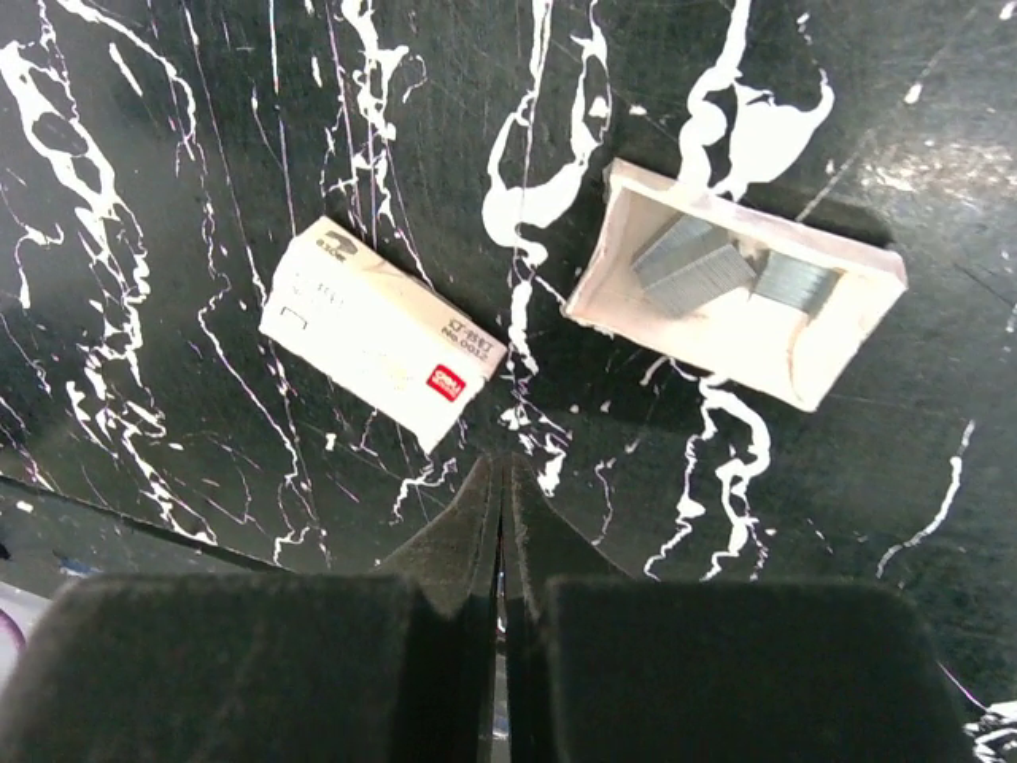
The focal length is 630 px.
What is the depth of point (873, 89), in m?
0.100
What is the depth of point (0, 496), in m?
0.336
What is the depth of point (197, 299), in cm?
18.4
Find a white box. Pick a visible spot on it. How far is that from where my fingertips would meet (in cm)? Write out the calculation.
Where the fingertips would meet: pixel (503, 470), depth: about 14.9 cm
White box: pixel (347, 310), depth: about 14.2 cm
Ahead = object depth - fingertip depth = 14.2 - 14.9 = -0.7 cm
Right of the fingertips: about -3.5 cm
Down from the fingertips: about -3.7 cm
Straight-line distance = sqrt(ahead^2 + right^2 + down^2) = sqrt((-0.7)^2 + (-3.5)^2 + (-3.7)^2) = 5.1 cm
